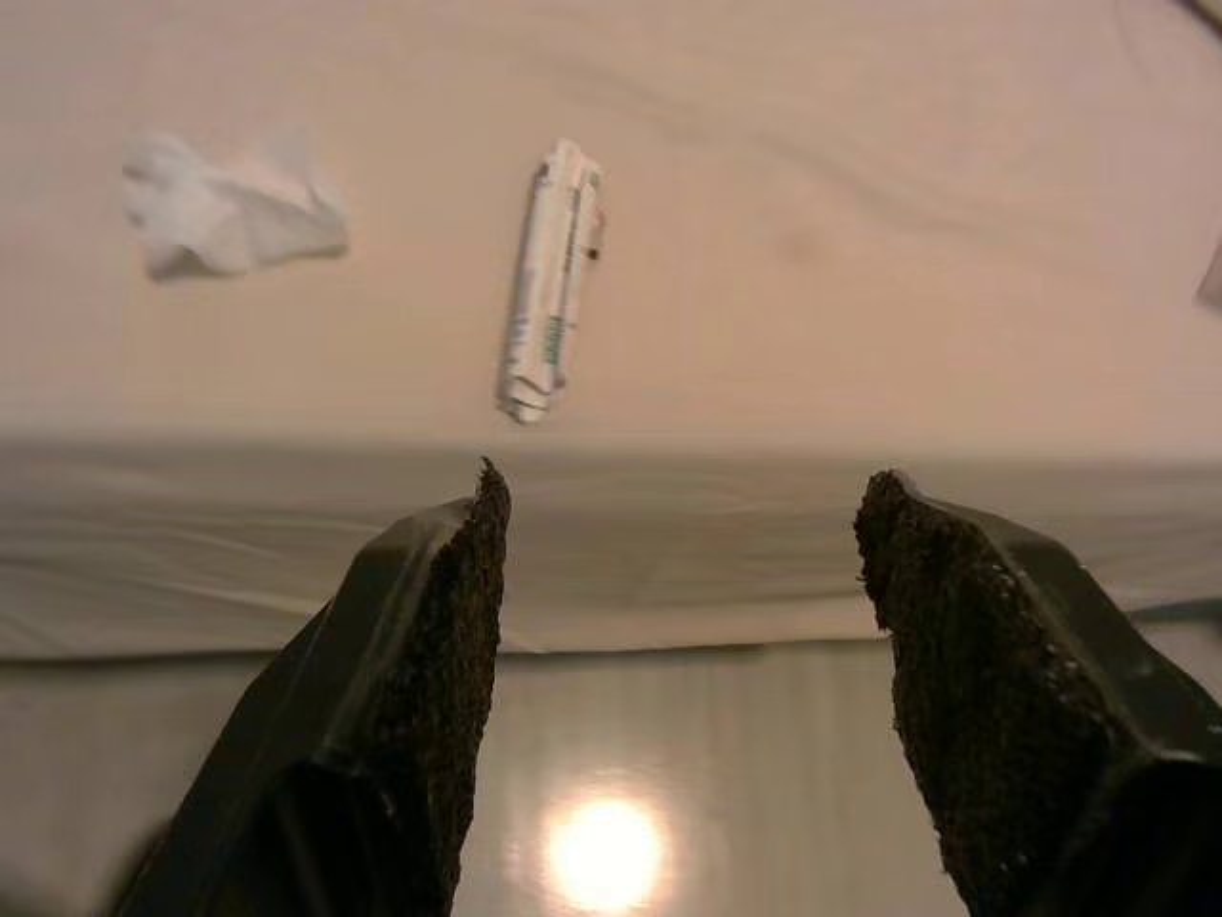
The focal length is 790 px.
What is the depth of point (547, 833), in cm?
65.4
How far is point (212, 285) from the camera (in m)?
0.329
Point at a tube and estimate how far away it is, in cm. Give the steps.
Location: (550, 277)
Edge pixels: (513, 277), (581, 289)
Size in the image = sqrt((581 - 513)^2 + (289 - 277)^2) = 69 px
Physical size ≈ 3.1 cm
Distance = focal length * physical size / size in the image = 790 * 3.1 / 69 = 35.5 cm
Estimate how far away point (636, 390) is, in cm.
34.7
